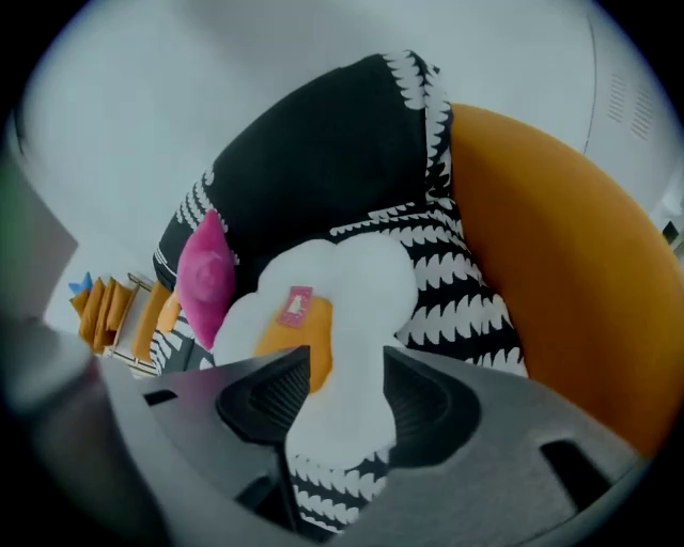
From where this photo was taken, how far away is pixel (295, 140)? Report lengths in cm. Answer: Roughly 25 cm.
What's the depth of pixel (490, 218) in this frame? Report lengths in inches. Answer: I'd estimate 6 in.
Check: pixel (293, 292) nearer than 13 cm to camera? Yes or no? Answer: no
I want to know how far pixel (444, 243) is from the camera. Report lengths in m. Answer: It's roughly 0.21 m from the lens.
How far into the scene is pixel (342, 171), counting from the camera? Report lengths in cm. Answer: That's 27 cm.
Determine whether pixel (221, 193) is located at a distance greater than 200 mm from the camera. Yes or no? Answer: yes
